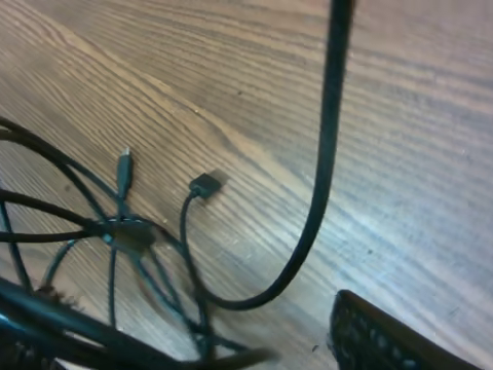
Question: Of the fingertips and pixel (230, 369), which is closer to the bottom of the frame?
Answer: pixel (230, 369)

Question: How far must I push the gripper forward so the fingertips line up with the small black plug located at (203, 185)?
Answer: 14.6 cm

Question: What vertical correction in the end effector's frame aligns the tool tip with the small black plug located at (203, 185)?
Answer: down 3.0 cm

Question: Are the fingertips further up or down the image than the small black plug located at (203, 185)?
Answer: down

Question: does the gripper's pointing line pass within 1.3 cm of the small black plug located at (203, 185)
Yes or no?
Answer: no

